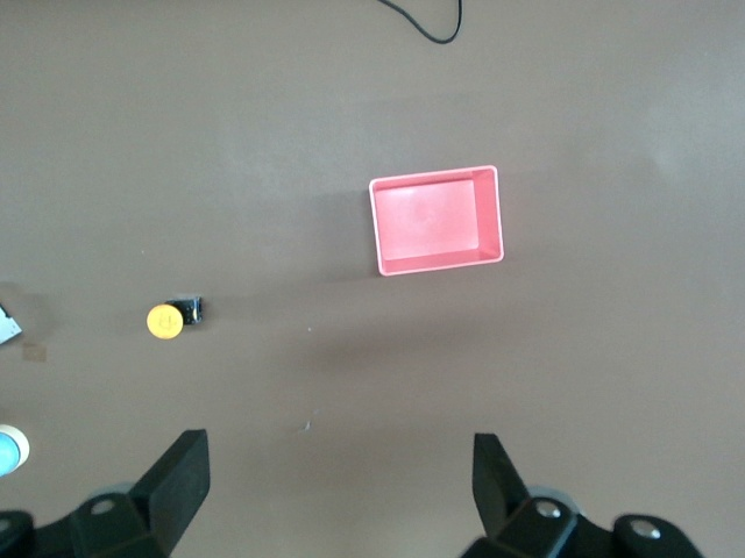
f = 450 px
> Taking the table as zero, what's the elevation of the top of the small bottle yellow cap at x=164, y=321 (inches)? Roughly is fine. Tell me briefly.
Its top is 3 in up.
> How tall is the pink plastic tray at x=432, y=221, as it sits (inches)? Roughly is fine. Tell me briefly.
Its top is 2 in up.
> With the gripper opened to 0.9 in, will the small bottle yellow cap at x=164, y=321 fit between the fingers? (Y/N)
N
